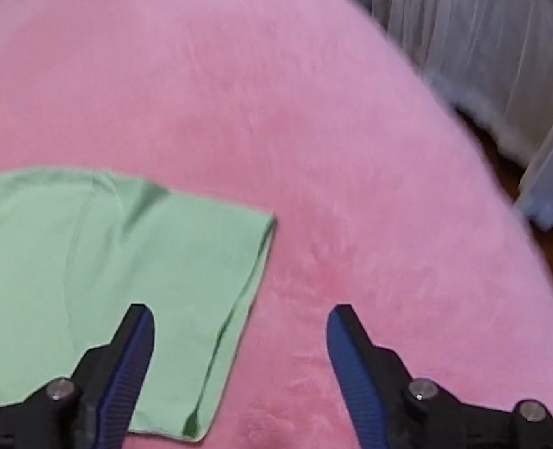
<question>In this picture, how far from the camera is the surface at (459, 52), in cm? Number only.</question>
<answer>87.0</answer>
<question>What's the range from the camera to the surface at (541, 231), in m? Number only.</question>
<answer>0.852</answer>
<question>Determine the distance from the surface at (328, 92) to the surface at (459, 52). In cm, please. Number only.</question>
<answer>74.8</answer>
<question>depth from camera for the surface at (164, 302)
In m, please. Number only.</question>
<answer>0.245</answer>
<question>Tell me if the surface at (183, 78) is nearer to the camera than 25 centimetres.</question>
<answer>No.</answer>
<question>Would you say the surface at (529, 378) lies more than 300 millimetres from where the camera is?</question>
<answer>No.</answer>
